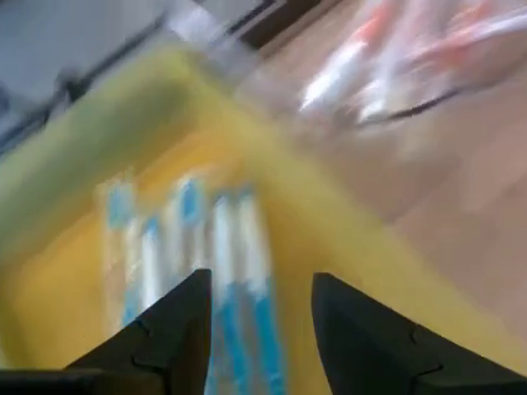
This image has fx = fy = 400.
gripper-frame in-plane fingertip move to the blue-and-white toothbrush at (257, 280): right: 1 centimetre; down: 4 centimetres
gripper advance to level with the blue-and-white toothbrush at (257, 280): 8 centimetres
